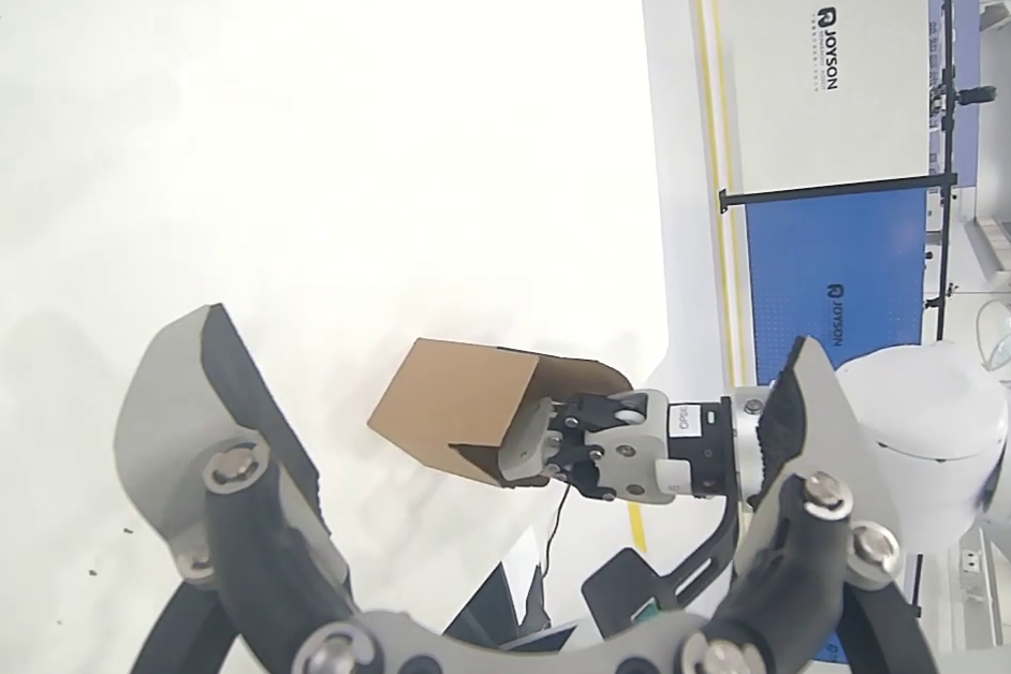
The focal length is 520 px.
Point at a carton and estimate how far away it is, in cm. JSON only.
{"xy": [452, 411], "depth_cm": 33.8}
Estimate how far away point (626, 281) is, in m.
0.74
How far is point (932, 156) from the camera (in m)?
2.55
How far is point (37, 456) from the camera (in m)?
0.22
